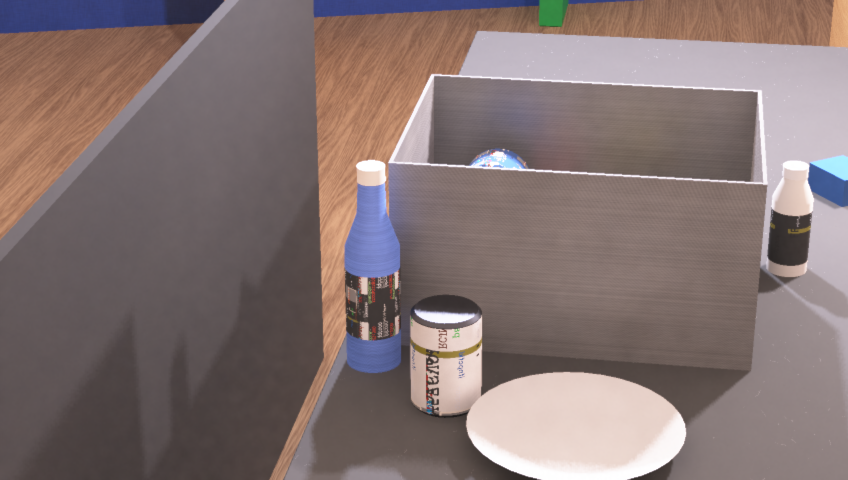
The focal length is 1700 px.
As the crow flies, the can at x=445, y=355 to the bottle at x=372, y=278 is 0.13 m.
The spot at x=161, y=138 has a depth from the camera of 2.19 m.
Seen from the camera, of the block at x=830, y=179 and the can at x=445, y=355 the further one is the block.
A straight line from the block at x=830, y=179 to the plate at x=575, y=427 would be 0.72 m long.
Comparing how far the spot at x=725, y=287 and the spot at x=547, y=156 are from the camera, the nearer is the spot at x=725, y=287.
